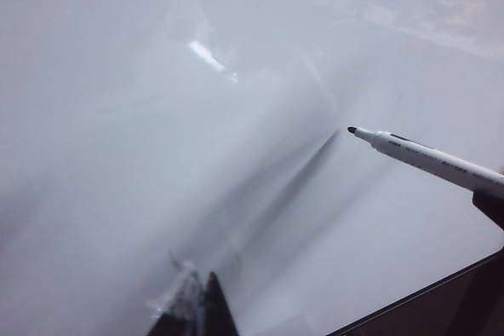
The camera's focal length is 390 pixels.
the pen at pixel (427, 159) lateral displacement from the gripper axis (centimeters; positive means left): -12
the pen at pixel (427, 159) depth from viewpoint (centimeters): 23
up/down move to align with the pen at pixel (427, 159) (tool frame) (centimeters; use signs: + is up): -5
